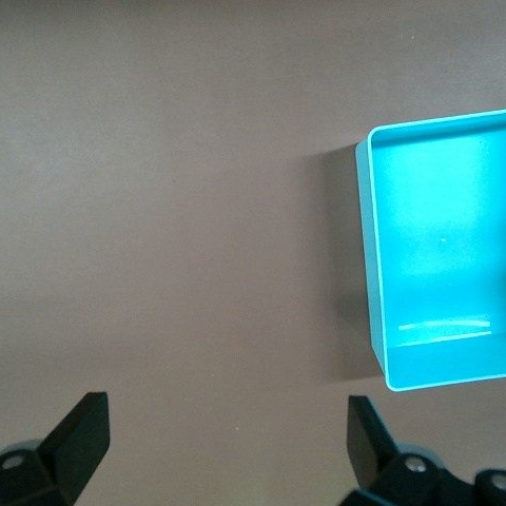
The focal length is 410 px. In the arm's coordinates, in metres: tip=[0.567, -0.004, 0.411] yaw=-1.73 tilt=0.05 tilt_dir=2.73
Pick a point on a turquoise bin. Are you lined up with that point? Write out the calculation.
Turquoise bin: pixel (366, 242)
Where the gripper would land: (252, 247)
Offset right in the image ~ 0.156 m
Offset up in the image ~ 0.008 m
Image right, in the arm's axes = (cos(yaw), sin(yaw)) = (cos(-1.73), sin(-1.73)) = (-0.159, -0.987)
Image up, in the arm's axes = (-sin(yaw), cos(yaw)) = (0.987, -0.159)
Move = offset right * image right + offset up * image up = 0.156 * (-0.159, -0.987) + 0.008 * (0.987, -0.159) = (-0.017, -0.155) m
Target = tip + move = (0.567, -0.004) + (-0.017, -0.155) = (0.550, -0.159) m
Length of the move = sqrt((-0.017)**2 + (-0.155)**2) = 0.156 m
Lined up (within 0.02 m)? 0.156 >= 0.02, so no
